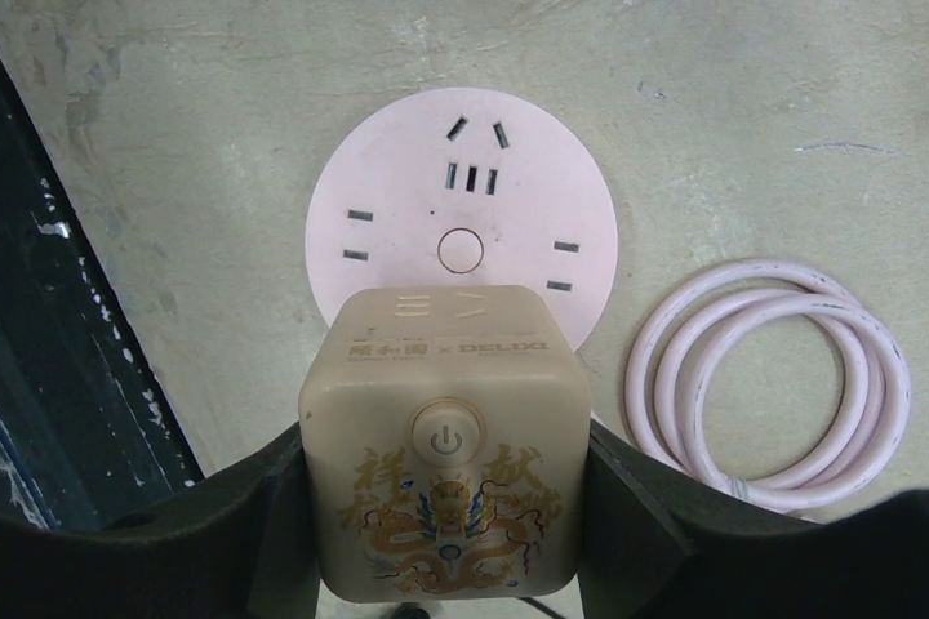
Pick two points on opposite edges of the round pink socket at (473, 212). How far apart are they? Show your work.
Actual size ≈ 9.6 cm
Edges: (313, 197), (616, 227)
Size in pixels = √((616 − 313)² + (227 − 197)²) = 304 px
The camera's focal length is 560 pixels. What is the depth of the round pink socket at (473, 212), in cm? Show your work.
Depth = focal length × actual size / size in pixels = 560 × 9.6 / 304 = 17.7 cm
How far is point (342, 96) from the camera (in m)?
0.198
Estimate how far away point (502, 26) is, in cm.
19.3
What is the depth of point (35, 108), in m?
0.200
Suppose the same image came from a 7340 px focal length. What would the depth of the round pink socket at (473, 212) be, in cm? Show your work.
Depth = focal length × actual size / size in pixels = 7340 × 9.6 / 304 = 231.8 cm
